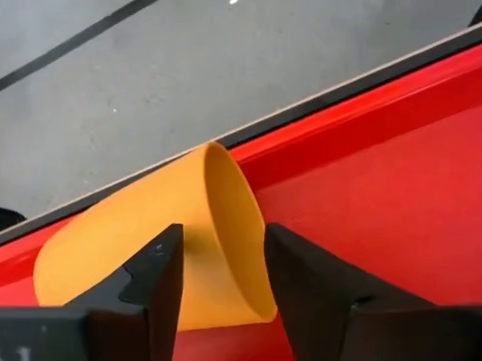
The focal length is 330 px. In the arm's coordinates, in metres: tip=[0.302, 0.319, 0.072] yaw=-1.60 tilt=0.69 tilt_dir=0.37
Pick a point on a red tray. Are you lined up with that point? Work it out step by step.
Red tray: at (393, 170)
Spot straight below the gripper: (224, 240)
Gap right in the image ≈ 0.071 m
Gap up in the image ≈ 0.038 m
Image right, in the arm's axes = (cos(yaw), sin(yaw)) = (cos(-1.60), sin(-1.60)) = (-0.029, -1.000)
Image up, in the arm's axes = (-sin(yaw), cos(yaw)) = (1.000, -0.029)
Move = gap right × image right + gap up × image up = 0.071 × (-0.029, -1.000) + 0.038 × (1.000, -0.029) = (0.036, -0.072) m
Goal = tip + move = (0.302, 0.319) + (0.036, -0.072) = (0.338, 0.247) m
Distance to move = √(0.036² + (-0.072)²) = 0.080 m
Lined up (within 0.02 m)? 0.080 ≥ 0.02, so no
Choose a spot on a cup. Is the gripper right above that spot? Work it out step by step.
Cup: at (207, 263)
Spot straight below the gripper: (224, 240)
Gap right in the image ≈ -0.006 m
Gap up in the image ≈ -0.007 m
Image right, in the arm's axes = (cos(yaw), sin(yaw)) = (cos(-1.60), sin(-1.60)) = (-0.029, -1.000)
Image up, in the arm's axes = (-sin(yaw), cos(yaw)) = (1.000, -0.029)
Move = gap right × image right + gap up × image up = -0.006 × (-0.029, -1.000) + (-0.007) × (1.000, -0.029) = (-0.007, 0.006) m
Goal = tip + move = (0.302, 0.319) + (-0.007, 0.006) = (0.295, 0.325) m
Distance to move = √((-0.007)² + 0.006²) = 0.009 m
Lined up (within 0.02 m)? 0.009 < 0.02, so yes
